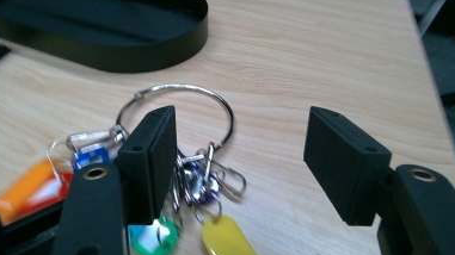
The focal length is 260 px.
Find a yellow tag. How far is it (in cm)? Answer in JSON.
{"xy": [227, 244], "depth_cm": 13.4}
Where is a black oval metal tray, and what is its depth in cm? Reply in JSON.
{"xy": [120, 23], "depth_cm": 30.8}
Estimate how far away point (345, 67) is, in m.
0.266
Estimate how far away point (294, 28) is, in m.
0.322
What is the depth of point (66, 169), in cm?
15.9
